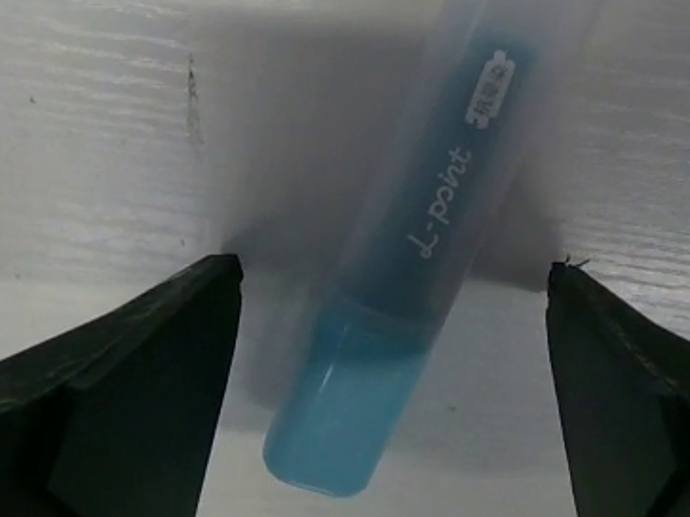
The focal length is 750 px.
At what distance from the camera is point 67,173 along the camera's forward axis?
147 millimetres

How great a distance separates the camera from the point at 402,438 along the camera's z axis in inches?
6.77

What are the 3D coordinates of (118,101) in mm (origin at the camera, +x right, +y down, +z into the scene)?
(-41, -29, 140)

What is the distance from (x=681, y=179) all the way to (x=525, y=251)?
33mm

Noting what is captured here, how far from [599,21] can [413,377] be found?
0.247 feet

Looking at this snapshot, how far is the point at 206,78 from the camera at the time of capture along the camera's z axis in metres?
0.136

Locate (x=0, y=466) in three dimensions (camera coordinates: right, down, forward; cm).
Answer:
(-3.1, 1.8, 7.2)

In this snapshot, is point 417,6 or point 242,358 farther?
point 242,358

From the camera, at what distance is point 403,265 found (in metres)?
0.135

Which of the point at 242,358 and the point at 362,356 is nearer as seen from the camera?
the point at 362,356

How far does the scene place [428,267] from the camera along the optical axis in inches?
5.32

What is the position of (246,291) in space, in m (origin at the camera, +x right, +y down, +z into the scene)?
(-0.020, 0.007, 0.157)

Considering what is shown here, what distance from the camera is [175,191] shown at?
147 millimetres

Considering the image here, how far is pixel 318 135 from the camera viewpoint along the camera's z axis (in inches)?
5.51

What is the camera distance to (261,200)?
14.7cm

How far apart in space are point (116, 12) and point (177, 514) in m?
0.085

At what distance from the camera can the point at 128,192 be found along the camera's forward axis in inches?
5.83

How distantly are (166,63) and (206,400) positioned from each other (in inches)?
2.37

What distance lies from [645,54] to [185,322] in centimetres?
9.2

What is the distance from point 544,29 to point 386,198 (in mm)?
41

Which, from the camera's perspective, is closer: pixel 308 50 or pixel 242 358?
pixel 308 50
